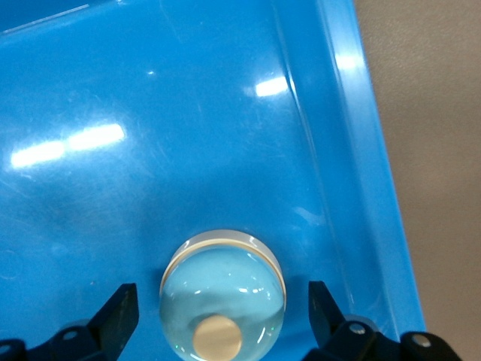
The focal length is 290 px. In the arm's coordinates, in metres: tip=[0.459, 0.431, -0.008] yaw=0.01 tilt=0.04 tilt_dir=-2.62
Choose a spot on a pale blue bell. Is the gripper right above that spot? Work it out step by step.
Pale blue bell: pixel (223, 298)
Where the gripper would land: (223, 287)
Error right in the picture ≈ 0.004 m
Error up in the picture ≈ 0.016 m (measured in the arm's xy plane; from this camera angle, the point appears below the landing spot)
Picture right, in the arm's axes = (cos(yaw), sin(yaw)) = (cos(0.01), sin(0.01)) = (1.000, 0.010)
Picture up, in the arm's axes = (-sin(yaw), cos(yaw)) = (-0.010, 1.000)
Move = error right * picture right + error up * picture up = 0.004 * (1.000, 0.010) + 0.016 * (-0.010, 1.000) = (0.004, 0.016) m
New position = tip + move = (0.459, 0.431) + (0.004, 0.016) = (0.463, 0.447) m
Distance to move = sqrt(0.004^2 + 0.016^2) = 0.016 m
Lined up (within 0.02 m)? 0.016 < 0.02, so yes
